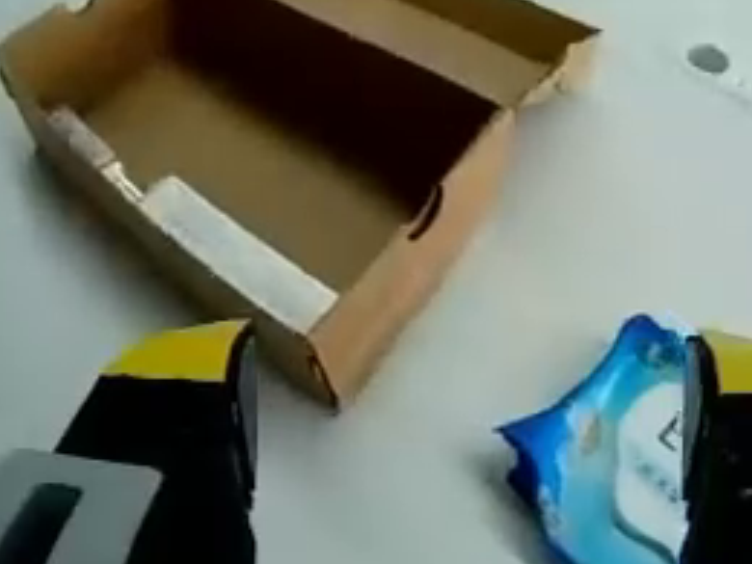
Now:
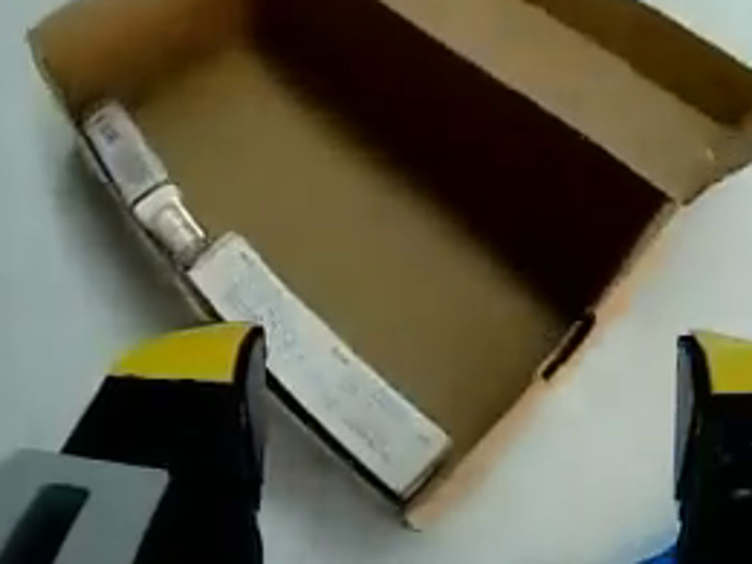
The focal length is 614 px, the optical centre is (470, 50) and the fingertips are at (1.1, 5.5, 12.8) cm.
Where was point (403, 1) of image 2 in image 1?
out of view
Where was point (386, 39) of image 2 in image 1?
[287, 38]
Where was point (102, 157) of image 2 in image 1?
[67, 141]
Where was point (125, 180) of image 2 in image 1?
[88, 155]
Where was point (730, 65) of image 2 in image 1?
[559, 21]
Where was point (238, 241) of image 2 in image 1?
[176, 179]
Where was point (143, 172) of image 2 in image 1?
[98, 152]
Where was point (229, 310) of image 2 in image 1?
[174, 232]
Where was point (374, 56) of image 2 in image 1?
[272, 47]
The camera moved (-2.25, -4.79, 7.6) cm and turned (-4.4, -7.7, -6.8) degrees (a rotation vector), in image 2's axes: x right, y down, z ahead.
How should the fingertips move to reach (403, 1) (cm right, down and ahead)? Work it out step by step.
Match in image 1: out of view, so can't triangulate
Estimated depth: about 31.0 cm
Right of the camera = (x - centre x) * depth / focal length = (403 - 470) * 31.0 / 614 = -3.4 cm
Down from the camera = (y - centre y) * depth / focal length = (1 - 50) * 31.0 / 614 = -2.5 cm
From the fingertips = (right, down, depth) - fingertips = (-3.4, -2.5, 31.0) - (1.1, 5.5, 12.8) = (-4.5, -8.0, 18.2) cm
If I closed now, would that point be between the fingertips? no
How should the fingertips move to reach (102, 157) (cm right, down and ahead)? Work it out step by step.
Match in image 1: (67, 141)
Lens distortion: large, but it has little effect on this depth
Without the rotation = (67, 141) rotated by (4.4, 7.7, 6.8) degrees = (173, 49)
Disparity in y = 49 - 157 = -108 px
Pixels from centre = 49 - 50 = -1 px
Depth = (focal length * move down - pixels from centre * move ahead) / disparity = (614 * (-4.79) - (-1) * 7.6) / (-108) = (-2941.06 - (-7.6)) / (-108) = -2933.46 / (-108) = 27.2 cm
Right of the camera: about -19.0 cm
Down from the camera: about 5.5 cm
From the fingertips = (right, down, depth) - fingertips = (-19.0, 5.5, 27.2) - (1.1, 5.5, 12.8) = (-20.1, 0.0, 14.4) cm
If I closed now, would that point be between the fingertips? no
